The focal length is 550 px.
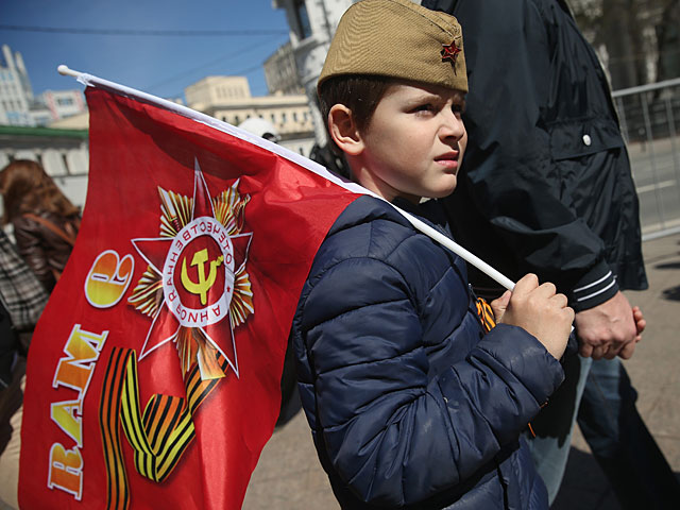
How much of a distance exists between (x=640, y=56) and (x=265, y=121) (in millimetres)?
29416

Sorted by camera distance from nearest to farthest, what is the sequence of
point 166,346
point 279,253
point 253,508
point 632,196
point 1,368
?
point 279,253 < point 166,346 < point 632,196 < point 1,368 < point 253,508

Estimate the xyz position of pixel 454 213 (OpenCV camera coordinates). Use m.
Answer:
(0.39, -0.14, 1.88)

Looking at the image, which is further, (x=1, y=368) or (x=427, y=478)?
(x=1, y=368)

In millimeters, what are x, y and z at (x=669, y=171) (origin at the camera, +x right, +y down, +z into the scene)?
(3731, -943, 6184)

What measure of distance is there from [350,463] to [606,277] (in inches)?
38.0

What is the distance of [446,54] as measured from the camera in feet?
4.29

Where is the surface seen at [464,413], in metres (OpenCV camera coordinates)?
(0.25, 0.32, 1.10)

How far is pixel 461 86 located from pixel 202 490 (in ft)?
3.95

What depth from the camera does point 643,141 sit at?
18.5 ft

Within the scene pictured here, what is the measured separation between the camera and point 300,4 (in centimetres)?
2453

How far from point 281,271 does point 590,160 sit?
1.09m

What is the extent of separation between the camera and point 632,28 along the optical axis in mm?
25734

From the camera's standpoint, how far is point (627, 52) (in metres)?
28.3

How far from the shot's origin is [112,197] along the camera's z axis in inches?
69.9

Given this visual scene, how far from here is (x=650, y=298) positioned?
15.2ft

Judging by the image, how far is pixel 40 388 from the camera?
1766mm

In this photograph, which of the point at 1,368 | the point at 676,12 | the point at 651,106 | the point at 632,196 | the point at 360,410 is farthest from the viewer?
the point at 676,12

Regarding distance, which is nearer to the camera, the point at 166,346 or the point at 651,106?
the point at 166,346

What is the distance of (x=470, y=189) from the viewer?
5.63 ft

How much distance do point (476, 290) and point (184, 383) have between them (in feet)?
3.18

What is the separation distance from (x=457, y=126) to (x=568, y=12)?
94cm
